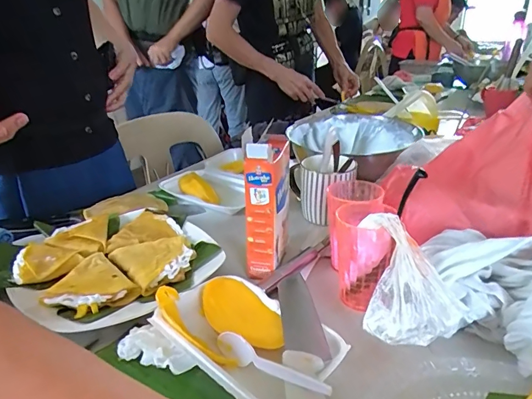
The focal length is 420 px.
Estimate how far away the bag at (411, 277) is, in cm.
39.4
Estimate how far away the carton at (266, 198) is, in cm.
51.9
